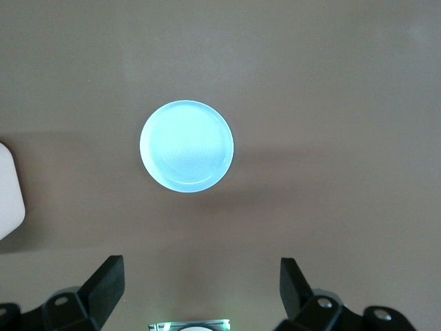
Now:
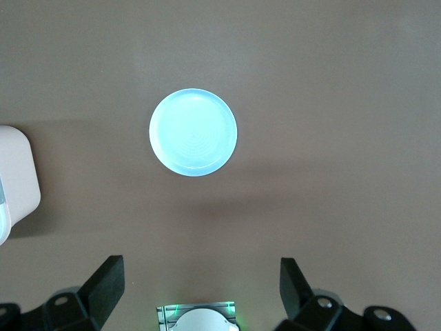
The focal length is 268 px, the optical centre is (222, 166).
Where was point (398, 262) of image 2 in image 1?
[400, 279]
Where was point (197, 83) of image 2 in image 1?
[191, 94]
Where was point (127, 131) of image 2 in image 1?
[117, 144]
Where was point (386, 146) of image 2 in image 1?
[390, 161]
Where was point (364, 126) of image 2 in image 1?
[368, 140]
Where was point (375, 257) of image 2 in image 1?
[376, 274]
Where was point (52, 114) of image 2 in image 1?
[36, 126]
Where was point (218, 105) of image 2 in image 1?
[214, 117]
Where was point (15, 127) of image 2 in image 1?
out of view
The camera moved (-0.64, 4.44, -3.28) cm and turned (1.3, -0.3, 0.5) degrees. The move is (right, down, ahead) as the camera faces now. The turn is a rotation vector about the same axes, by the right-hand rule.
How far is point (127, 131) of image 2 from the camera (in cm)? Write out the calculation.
In image 1: (117, 144)
Lens distortion: small
Corrected for the turn = (117, 144) rotated by (-1.3, 0.3, -0.5) degrees = (119, 151)
Disparity in y = 151 - 131 = 20 px
Pixels from centre = 151 - 166 = -15 px
Depth = (focal length × move down - pixels from centre × move ahead) / disparity = (268 × 4.44 - (-15) × (-3.28)) / 20 = (1189.92 - 49.2) / 20 = 1140.72 / 20 = 57.0 cm
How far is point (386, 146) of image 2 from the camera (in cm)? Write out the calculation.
In image 1: (390, 161)
Lens distortion: small
Corrected for the turn = (390, 161) rotated by (-1.3, 0.3, -0.5) degrees = (392, 166)
Disparity in y = 166 - 146 = 20 px
Pixels from centre = 166 - 166 = 0 px
Depth = (focal length × move down - pixels from centre × move ahead) / disparity = (268 × 4.44 - 0 × (-3.28)) / 20 = (1189.92 - 0) / 20 = 1189.92 / 20 = 59.5 cm
